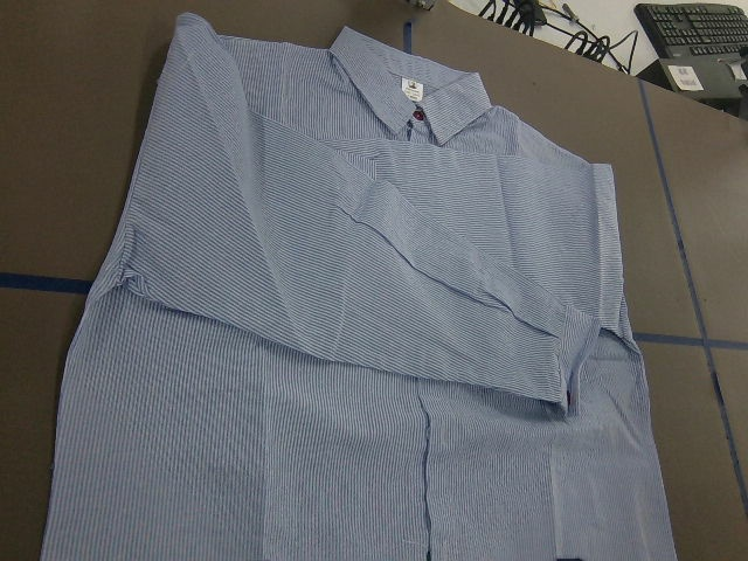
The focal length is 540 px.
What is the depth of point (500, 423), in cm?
48.3
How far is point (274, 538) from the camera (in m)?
0.37
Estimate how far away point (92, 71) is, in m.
0.43
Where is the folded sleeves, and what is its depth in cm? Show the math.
Location: (387, 291)
Edge pixels: (139, 156), (536, 283)
Apparent size = sqrt((536 - 139)**2 + (283 - 156)**2) = 417 px
Real size ~ 38.6 cm
Depth = focal length * real size / apparent size = 540 * 38.6 / 417 = 50.0 cm
